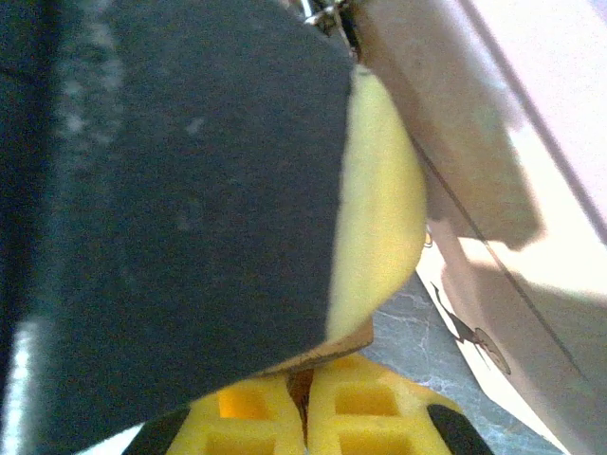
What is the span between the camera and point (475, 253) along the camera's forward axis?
0.259 feet

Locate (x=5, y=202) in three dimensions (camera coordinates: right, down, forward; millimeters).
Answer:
(-29, -2, 35)

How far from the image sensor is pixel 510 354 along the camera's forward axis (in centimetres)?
9.1

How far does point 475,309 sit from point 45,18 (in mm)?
101

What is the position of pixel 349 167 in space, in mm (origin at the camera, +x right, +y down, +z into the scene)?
(5, -7, 46)

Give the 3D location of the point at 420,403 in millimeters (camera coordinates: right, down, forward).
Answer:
(20, 31, 64)

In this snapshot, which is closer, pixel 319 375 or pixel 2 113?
pixel 2 113

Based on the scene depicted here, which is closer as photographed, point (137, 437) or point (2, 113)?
point (2, 113)

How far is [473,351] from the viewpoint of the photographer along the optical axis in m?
0.117

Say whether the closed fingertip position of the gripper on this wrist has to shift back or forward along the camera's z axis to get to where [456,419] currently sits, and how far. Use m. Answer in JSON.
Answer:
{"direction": "back", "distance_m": 0.033}

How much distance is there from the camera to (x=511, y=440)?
0.126m

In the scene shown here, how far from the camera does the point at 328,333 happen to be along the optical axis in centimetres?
4.6

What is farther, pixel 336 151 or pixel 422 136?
pixel 422 136

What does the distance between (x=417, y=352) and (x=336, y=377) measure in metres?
0.066

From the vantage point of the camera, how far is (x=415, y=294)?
0.130m

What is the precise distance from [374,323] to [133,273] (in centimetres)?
10.7

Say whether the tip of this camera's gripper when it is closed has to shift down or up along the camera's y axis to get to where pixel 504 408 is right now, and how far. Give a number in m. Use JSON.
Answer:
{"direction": "down", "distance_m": 0.027}

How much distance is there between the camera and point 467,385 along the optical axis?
12.7cm

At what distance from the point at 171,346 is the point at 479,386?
12.5 centimetres

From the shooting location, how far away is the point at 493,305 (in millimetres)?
84

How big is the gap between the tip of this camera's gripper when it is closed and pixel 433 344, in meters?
0.056

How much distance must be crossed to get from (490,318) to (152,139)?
0.286 feet

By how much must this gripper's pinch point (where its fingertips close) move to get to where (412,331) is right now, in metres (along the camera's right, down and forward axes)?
(0.036, 0.002, 0.036)

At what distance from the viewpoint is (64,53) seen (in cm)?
3.3
